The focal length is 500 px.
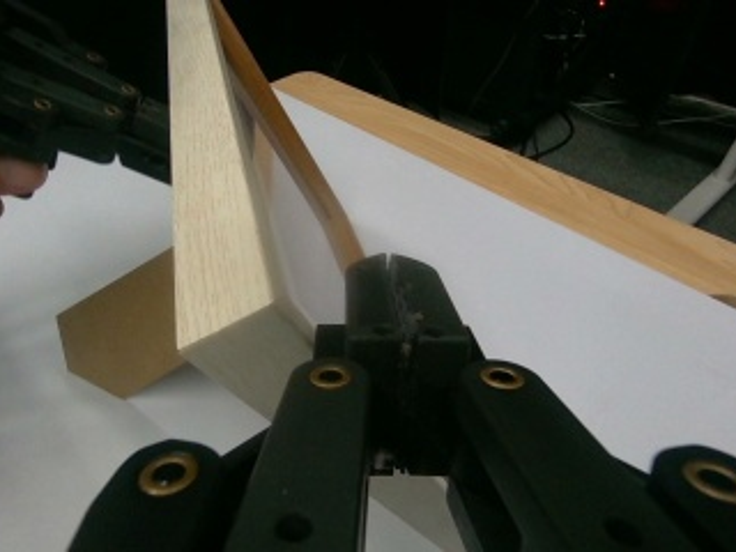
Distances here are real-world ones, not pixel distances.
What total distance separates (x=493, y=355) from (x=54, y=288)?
306 millimetres

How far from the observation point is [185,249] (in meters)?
0.082

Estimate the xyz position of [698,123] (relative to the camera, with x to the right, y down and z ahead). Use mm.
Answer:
(1111, -517, 1748)

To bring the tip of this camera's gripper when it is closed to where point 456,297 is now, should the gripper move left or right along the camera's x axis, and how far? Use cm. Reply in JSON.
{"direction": "right", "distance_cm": 5.7}

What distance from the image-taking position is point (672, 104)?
5.705 feet

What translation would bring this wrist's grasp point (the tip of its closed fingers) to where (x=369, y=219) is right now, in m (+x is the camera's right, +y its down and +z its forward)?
(-0.001, -0.052, 0.290)

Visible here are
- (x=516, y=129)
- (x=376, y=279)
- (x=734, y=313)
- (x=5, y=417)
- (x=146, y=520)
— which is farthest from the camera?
(x=516, y=129)

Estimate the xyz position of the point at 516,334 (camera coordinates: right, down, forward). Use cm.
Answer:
(9.3, 3.7, 32.0)

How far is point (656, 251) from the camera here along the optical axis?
0.407 meters

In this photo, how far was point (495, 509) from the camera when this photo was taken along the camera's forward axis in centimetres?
7.0

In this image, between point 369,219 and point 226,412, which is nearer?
point 226,412

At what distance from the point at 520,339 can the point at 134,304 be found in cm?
22.6

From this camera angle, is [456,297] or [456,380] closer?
[456,380]

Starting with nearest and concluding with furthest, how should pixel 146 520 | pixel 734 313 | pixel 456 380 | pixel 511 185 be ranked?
pixel 146 520, pixel 456 380, pixel 734 313, pixel 511 185

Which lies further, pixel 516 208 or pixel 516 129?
pixel 516 129

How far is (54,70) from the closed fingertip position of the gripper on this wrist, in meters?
0.156

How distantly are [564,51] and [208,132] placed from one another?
6.288ft

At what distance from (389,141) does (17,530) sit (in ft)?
1.459

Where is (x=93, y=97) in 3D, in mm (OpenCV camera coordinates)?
(-104, -67, 182)

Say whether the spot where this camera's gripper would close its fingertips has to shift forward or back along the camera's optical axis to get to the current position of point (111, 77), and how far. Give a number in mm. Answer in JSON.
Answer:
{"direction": "forward", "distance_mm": 76}

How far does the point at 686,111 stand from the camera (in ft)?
5.628

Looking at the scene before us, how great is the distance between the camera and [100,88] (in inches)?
7.11

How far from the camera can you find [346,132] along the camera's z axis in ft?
1.668

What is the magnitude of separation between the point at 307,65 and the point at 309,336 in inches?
61.57

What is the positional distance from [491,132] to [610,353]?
1439 mm

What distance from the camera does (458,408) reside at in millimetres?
73

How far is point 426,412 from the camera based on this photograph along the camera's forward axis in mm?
80
